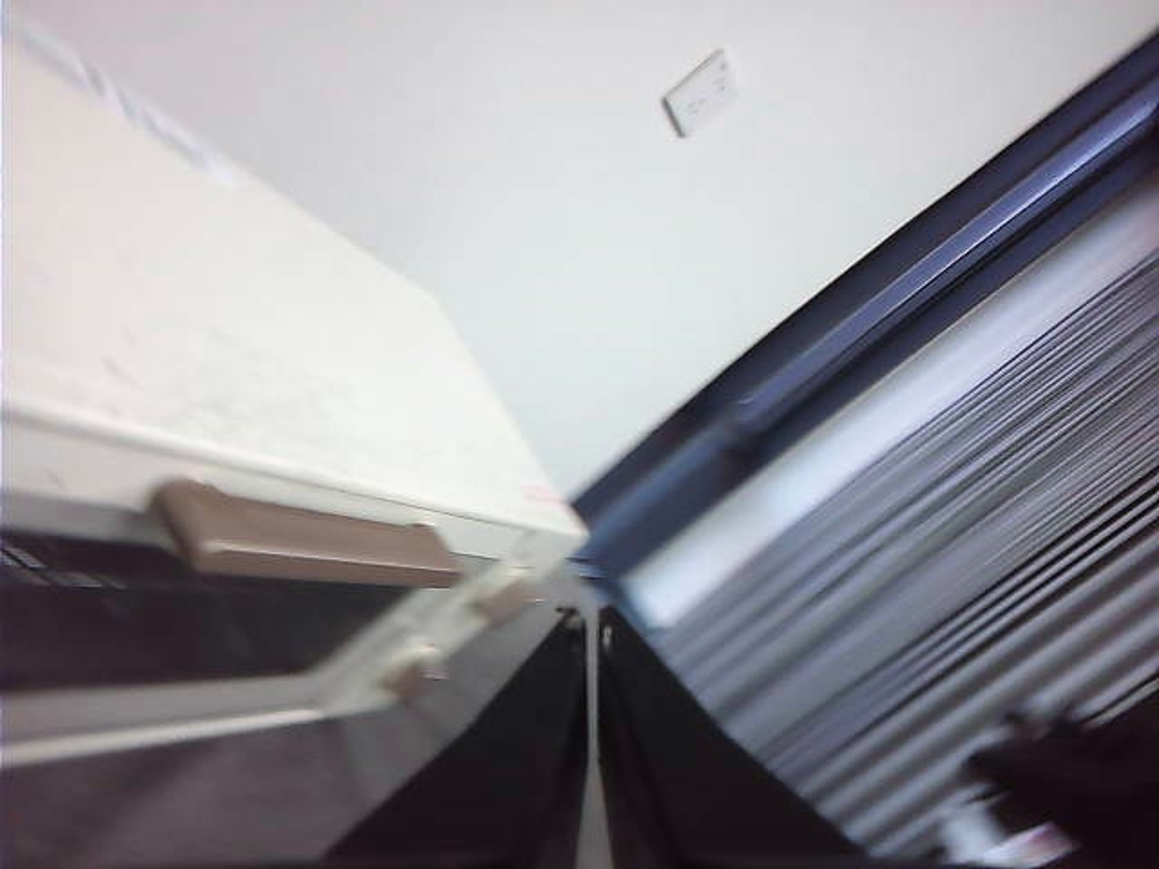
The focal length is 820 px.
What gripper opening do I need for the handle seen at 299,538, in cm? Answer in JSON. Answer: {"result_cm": 2.5}
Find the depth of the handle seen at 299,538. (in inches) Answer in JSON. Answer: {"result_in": 10.5}
